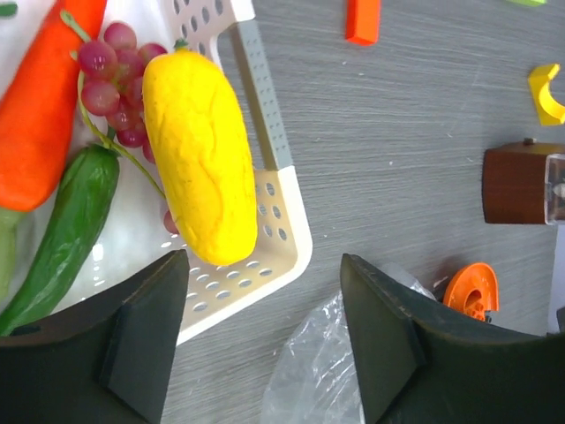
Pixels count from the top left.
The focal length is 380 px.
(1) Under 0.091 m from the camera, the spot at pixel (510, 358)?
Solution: yes
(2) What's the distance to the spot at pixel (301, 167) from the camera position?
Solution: approx. 0.326 m
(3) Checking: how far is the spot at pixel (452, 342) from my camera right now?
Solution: approx. 0.063 m
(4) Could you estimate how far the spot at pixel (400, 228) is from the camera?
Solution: approx. 0.404 m
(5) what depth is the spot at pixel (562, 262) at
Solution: approx. 0.613 m
